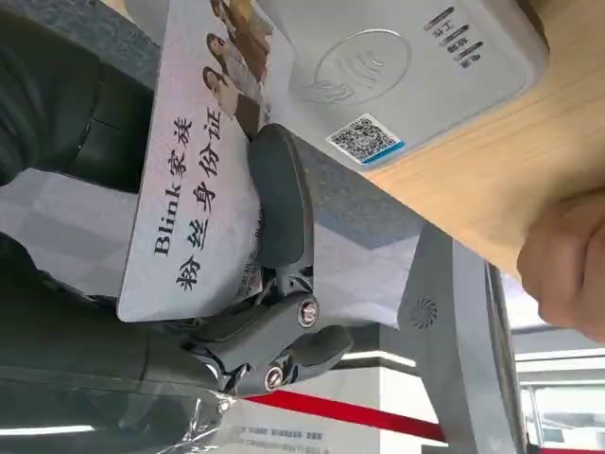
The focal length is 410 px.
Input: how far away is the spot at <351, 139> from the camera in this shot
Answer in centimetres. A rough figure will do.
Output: 17 cm
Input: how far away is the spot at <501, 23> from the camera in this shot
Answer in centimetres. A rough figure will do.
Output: 12 cm
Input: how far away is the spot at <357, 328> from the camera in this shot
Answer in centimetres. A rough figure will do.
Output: 359 cm
